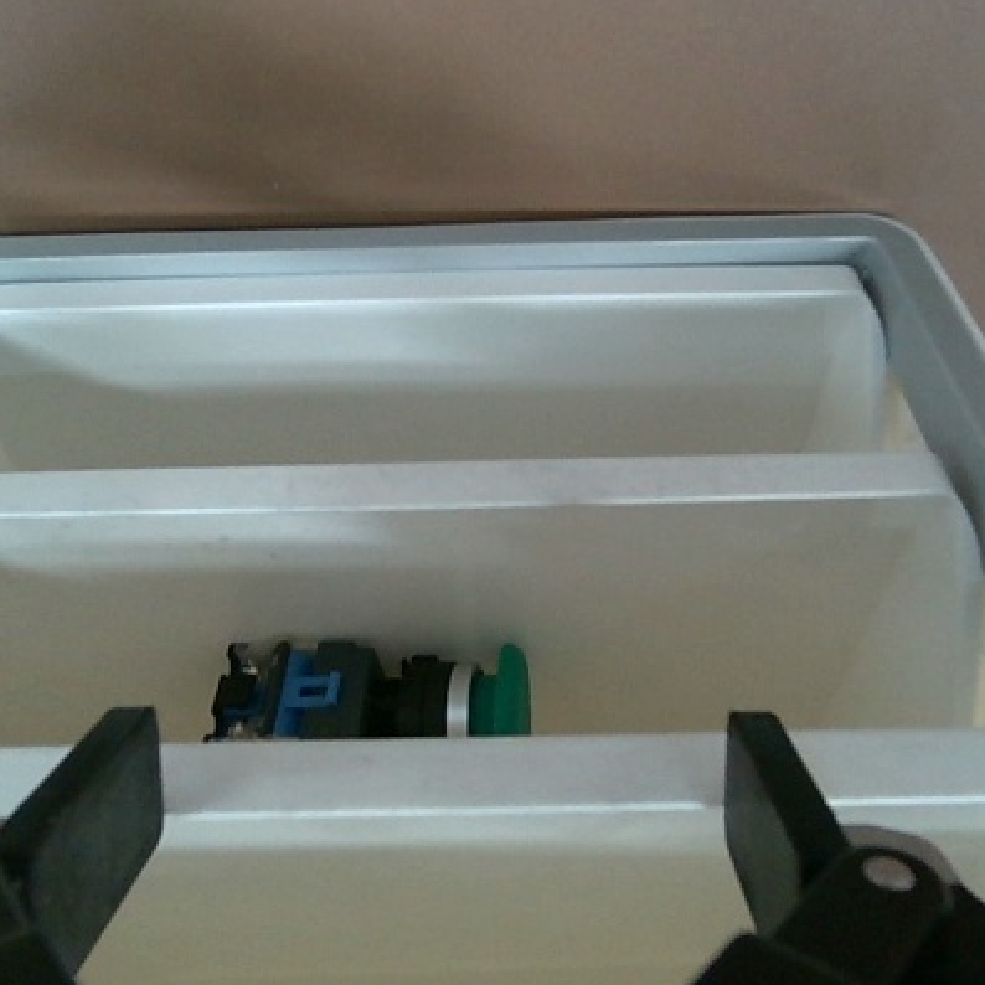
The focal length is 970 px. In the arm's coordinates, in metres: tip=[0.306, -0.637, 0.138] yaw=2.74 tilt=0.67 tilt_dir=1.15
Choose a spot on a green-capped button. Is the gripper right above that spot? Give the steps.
Green-capped button: at (370, 695)
Spot straight below the gripper: (443, 763)
Error right in the picture ≈ -0.024 m
Error up in the picture ≈ -0.062 m (measured in the arm's xy plane; from this camera angle, the point appears above the landing spot)
Picture right, in the arm's axes = (cos(yaw), sin(yaw)) = (cos(2.74), sin(2.74)) = (-0.920, 0.391)
Picture up, in the arm's axes = (-sin(yaw), cos(yaw)) = (-0.391, -0.920)
Move = error right × picture right + error up × picture up = -0.024 × (-0.920, 0.391) + (-0.062) × (-0.391, -0.920) = (0.046, 0.048) m
Target = tip + move = (0.306, -0.637) + (0.046, 0.048) = (0.352, -0.589) m
Distance to move = √(0.046² + 0.048²) = 0.066 m
Lined up (within 0.02 m)? 0.066 ≥ 0.02, so no
